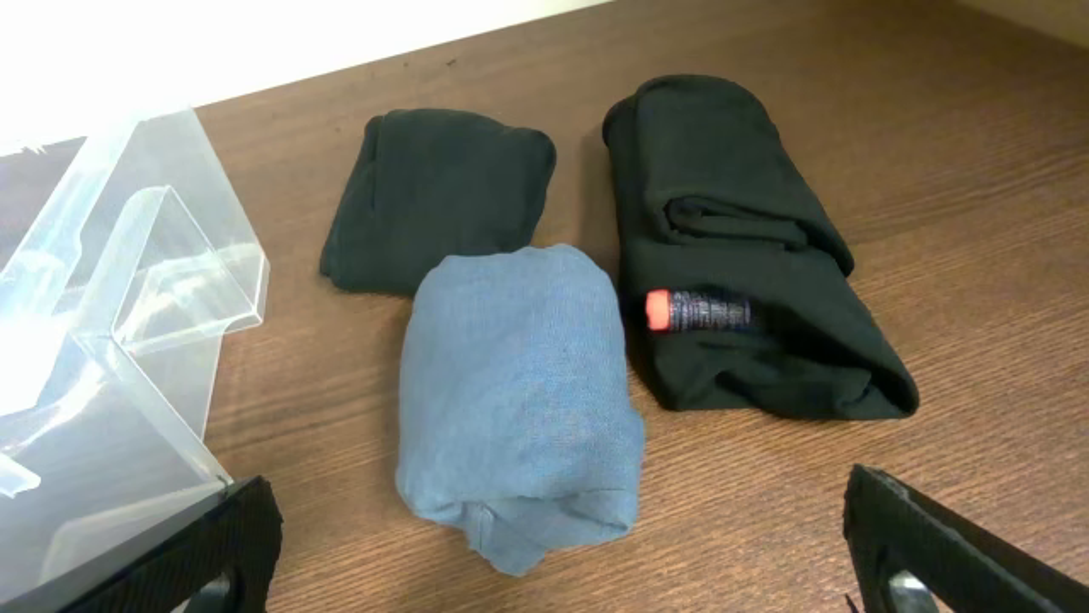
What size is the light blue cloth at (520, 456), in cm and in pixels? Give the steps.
Physical size: about 12.7 cm
Edge pixels: (520, 249), (520, 572)
Size in the image = 572 - 249 = 323 px
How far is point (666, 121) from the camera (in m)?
0.308
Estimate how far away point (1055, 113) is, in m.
0.376
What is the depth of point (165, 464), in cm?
22.0
